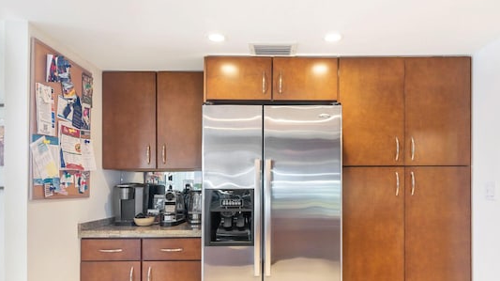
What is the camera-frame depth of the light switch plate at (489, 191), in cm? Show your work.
Edges: (490, 181), (490, 200)
True size across the view ~ 12.8 cm
Apparent size = 200 - 181 = 19 px
Focal length ~ 370 px
Distance = focal length * true size / apparent size = 370 * 12.8 / 19 = 249.3 cm
